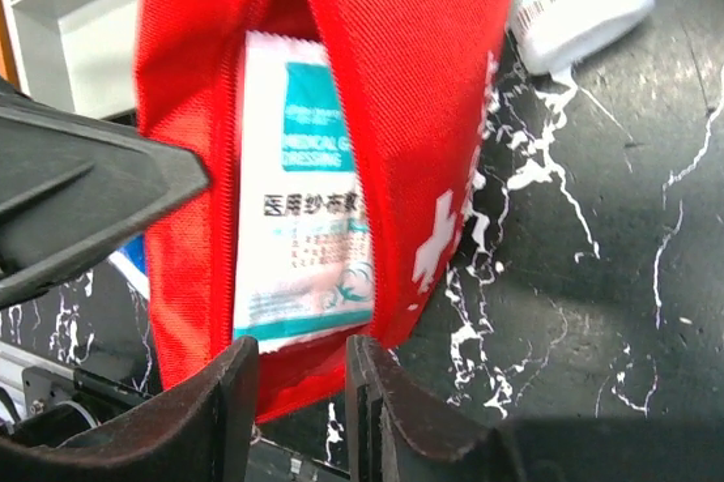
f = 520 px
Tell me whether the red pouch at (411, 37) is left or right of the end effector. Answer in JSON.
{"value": "right"}
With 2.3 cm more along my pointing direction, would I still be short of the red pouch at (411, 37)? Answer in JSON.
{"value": true}
